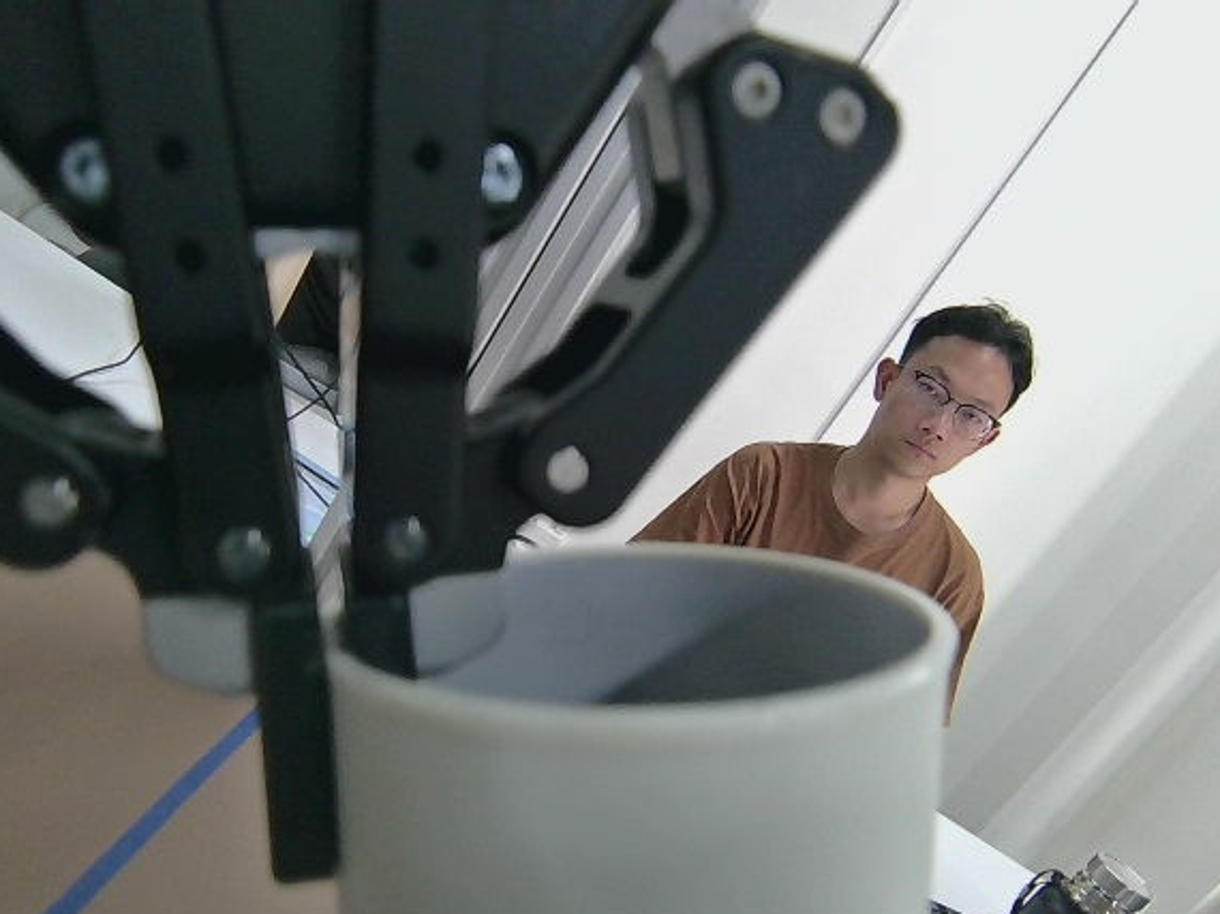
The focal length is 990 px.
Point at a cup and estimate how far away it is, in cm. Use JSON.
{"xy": [641, 801], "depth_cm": 8.9}
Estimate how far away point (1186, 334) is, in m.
2.254
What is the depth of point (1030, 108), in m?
2.178
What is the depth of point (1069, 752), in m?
2.161
